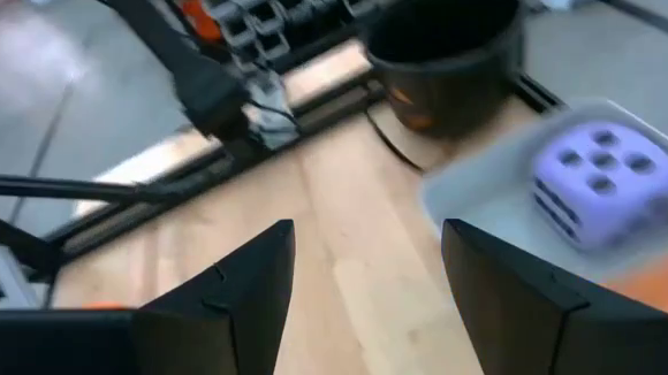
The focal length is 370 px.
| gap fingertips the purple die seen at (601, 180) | 26.7 cm |
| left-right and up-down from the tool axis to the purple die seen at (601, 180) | 19.9 cm to the right and 5.2 cm down |
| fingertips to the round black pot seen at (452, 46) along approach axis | 40.3 cm |
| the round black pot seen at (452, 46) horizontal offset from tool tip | 14.2 cm to the right |
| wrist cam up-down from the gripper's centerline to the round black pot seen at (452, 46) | 3.7 cm up |
